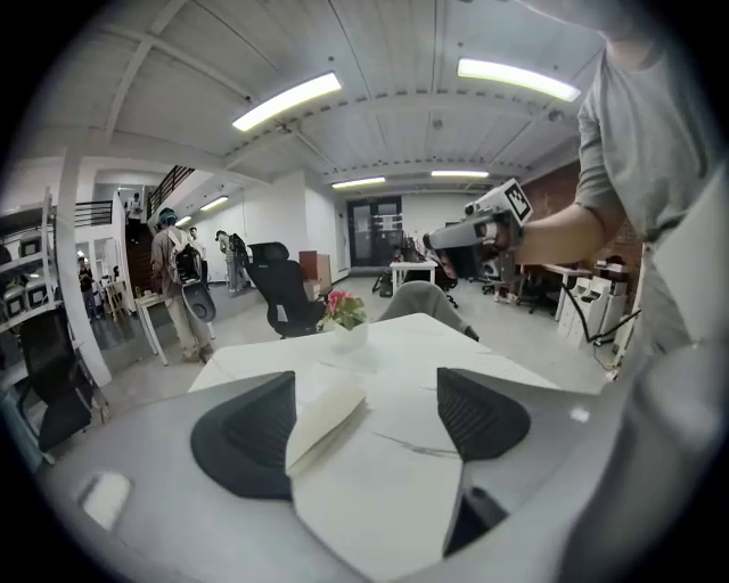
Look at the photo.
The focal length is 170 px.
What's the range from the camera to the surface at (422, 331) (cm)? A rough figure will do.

49 centimeters.

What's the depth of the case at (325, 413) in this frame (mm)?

226 millimeters.

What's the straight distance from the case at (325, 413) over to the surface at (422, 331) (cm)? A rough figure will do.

36 centimeters.

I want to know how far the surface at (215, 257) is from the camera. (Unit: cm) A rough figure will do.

411 centimeters.

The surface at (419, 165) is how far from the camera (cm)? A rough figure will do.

318 centimeters.

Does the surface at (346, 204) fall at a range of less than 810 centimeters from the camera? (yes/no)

Yes.

